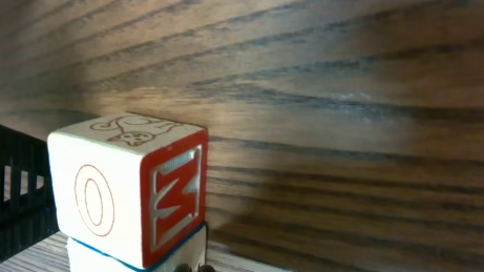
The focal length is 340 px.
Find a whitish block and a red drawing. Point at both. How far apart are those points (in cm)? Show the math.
Whitish block: at (127, 158), depth: about 7.3 cm
Red drawing: at (139, 128), depth: about 9.1 cm
Difference in the image plane: about 0.8 cm
Depth difference = 9.1 - 7.3 = 1.8 cm
Straight-line distance = sqrt(difference in the image plane^2 + depth difference^2) = sqrt(0.8^2 + 1.8^2) = 2.0 cm
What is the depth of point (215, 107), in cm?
9.3
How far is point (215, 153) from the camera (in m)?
0.097
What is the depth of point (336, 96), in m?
0.076
